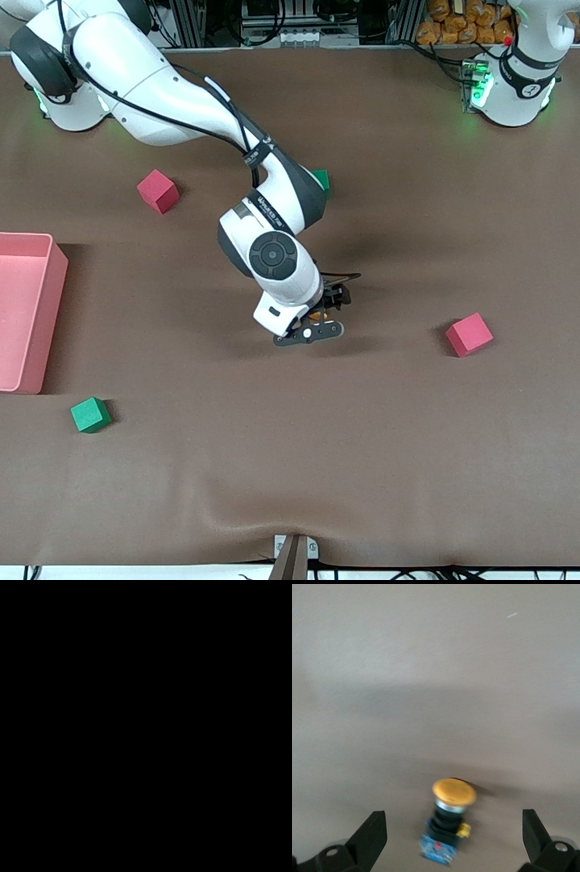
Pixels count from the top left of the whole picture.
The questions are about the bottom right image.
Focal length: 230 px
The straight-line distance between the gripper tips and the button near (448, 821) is 62 millimeters.
